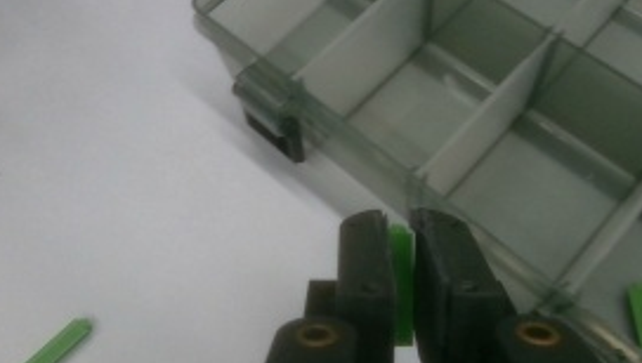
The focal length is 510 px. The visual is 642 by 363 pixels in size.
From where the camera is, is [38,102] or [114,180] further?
[38,102]

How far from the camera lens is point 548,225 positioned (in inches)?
6.63

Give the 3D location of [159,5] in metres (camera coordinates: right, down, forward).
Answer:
(-0.070, -0.077, 0.235)

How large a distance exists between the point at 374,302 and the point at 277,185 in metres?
0.120

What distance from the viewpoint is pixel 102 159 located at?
0.205m

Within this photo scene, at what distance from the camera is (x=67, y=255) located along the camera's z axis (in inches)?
7.45

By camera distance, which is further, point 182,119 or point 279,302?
point 182,119

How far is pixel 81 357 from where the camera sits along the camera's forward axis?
0.172m

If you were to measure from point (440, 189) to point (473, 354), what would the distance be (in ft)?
0.310

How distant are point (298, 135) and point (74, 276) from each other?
9.5cm

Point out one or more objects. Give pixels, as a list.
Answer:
- small green stick [400, 276]

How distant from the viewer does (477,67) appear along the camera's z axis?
0.634 ft

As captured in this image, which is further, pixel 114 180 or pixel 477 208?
pixel 114 180

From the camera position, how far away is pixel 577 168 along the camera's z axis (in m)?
0.175

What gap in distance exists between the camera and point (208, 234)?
18.5 cm

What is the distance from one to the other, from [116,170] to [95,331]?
6.1 centimetres

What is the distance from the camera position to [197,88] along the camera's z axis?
21.3cm

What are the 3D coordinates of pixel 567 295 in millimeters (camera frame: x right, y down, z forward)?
(59, 28, 118)
